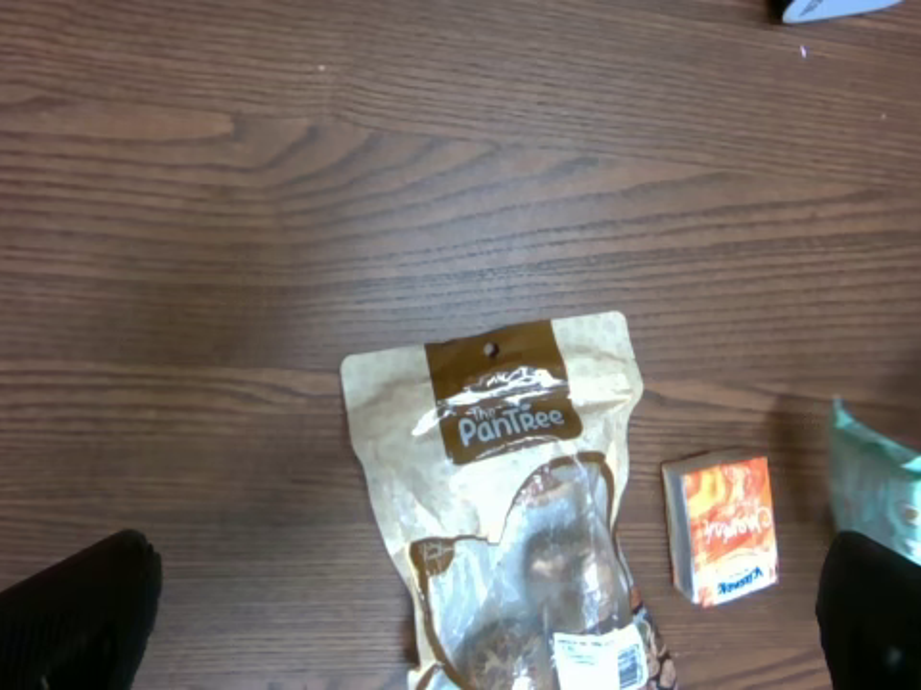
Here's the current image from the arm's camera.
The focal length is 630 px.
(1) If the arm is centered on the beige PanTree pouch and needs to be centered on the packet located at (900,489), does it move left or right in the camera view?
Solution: right
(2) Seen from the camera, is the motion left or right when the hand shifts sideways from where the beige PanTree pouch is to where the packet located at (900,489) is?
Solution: right
